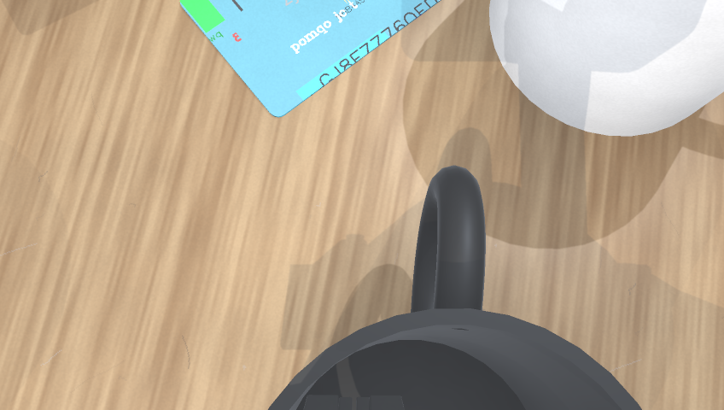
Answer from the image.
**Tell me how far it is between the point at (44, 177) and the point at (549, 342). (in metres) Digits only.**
0.158

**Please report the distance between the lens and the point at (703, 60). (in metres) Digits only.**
0.158

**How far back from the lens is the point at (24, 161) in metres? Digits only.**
0.201

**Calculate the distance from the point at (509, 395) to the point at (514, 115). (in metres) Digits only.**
0.087

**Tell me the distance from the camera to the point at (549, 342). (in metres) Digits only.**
0.119

